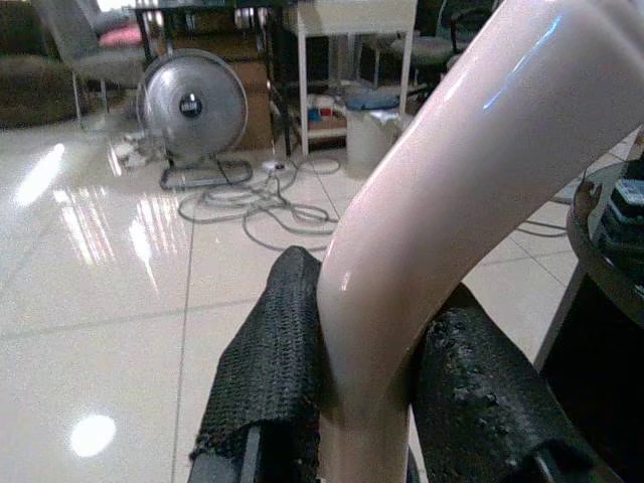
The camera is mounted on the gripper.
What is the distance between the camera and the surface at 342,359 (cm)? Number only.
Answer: 7.2
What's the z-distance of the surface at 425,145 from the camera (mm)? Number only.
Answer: 64
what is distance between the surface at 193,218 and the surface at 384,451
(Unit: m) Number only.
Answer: 1.444
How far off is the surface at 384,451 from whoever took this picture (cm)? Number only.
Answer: 8.3
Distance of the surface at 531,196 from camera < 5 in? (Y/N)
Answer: Y
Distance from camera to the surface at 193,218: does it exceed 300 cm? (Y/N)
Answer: N
